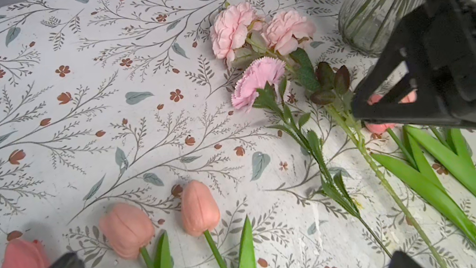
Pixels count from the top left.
> What lateral correction lines the TCP up with the pale rose spray at x=288, y=30 (metres)?
Right by 0.068 m
> How much reach is still needed along the approach axis to get level with the pale rose spray at x=288, y=30 (metres)?
0.304 m
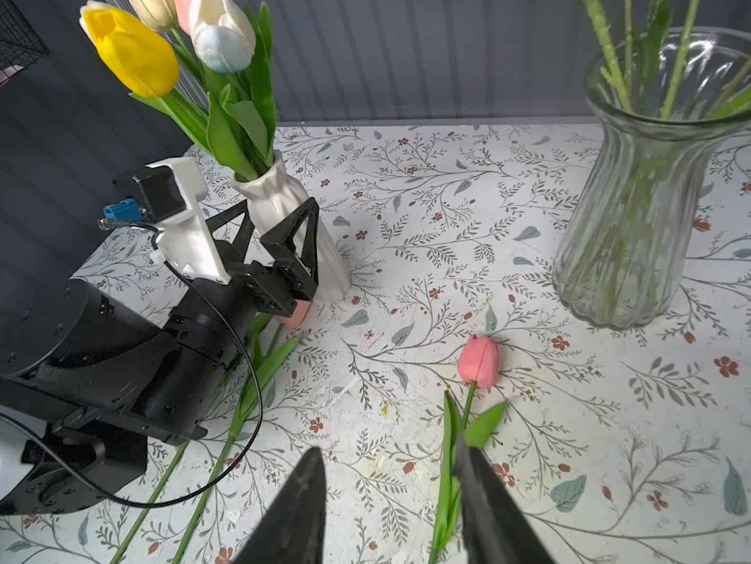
> What lateral correction lines the TCP up with the loose pink tulip (metres)?
Right by 0.072 m
> How much reach is still needed along the approach axis to get level with the loose pink tulip (metres)?
0.191 m
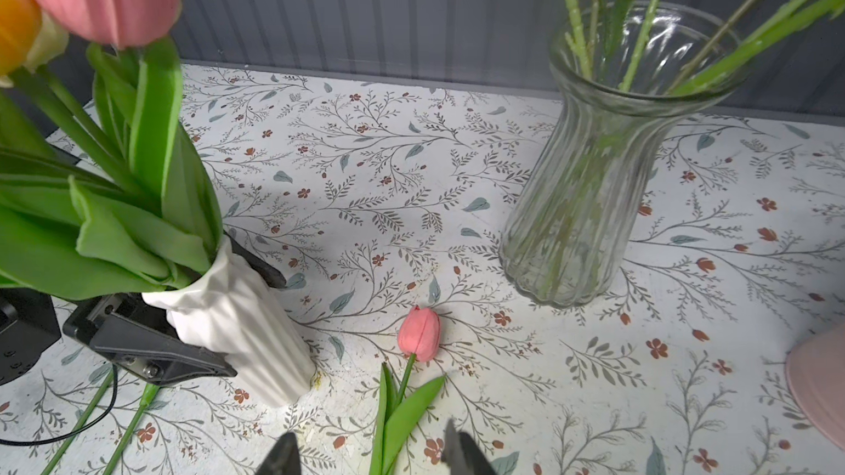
> What lateral correction lines the TCP up with the pink tulip (metres)?
Right by 0.033 m
> How much reach is still needed along the approach axis to get level with the white vase (metres)?
0.138 m
